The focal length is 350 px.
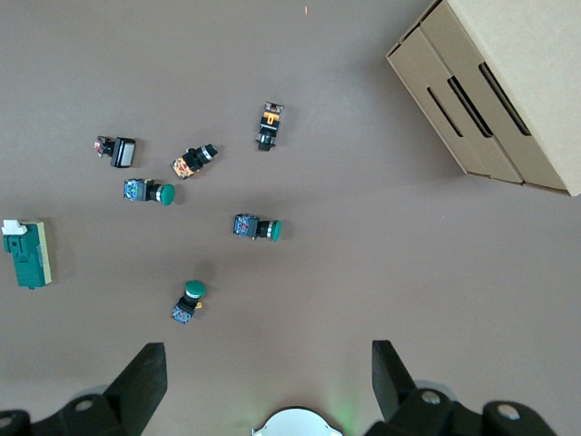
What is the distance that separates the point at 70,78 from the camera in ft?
1.95

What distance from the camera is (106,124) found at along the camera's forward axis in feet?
1.99

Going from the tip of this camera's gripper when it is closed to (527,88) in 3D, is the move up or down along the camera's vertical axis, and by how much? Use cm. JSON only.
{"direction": "up", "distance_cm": 18.7}

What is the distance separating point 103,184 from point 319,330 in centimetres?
48.2

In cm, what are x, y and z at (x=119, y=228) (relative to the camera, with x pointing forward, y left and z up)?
(64.7, 32.1, -1.7)

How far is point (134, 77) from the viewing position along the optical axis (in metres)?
0.59

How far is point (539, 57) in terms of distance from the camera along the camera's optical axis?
1.089 feet

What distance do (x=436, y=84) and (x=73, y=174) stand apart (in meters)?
0.62

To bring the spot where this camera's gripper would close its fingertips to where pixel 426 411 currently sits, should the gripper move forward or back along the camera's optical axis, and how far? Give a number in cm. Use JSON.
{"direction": "back", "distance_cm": 6.7}

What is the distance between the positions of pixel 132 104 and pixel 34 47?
183 millimetres

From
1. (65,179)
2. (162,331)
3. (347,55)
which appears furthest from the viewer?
(162,331)

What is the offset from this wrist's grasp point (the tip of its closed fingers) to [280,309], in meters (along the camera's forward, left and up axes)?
(0.508, 0.013, -0.112)

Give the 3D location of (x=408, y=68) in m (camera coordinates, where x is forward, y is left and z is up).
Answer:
(0.517, -0.171, 0.223)

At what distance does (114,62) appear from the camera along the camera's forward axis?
585mm

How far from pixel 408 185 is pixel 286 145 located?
0.730 feet

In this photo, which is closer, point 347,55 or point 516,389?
point 347,55

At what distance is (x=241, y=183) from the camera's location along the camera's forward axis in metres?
0.62

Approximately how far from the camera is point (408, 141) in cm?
59.5

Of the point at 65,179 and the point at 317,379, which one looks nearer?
the point at 65,179

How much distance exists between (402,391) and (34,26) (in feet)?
2.48

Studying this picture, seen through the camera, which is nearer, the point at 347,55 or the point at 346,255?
the point at 347,55

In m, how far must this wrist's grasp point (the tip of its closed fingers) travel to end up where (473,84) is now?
0.37

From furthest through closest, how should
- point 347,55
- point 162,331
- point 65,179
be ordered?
point 162,331, point 65,179, point 347,55

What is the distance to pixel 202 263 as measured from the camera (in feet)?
2.15

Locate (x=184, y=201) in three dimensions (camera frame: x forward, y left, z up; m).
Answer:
(0.631, 0.194, 0.033)

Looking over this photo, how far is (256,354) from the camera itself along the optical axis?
69.5cm

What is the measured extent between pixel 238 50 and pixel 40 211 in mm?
467
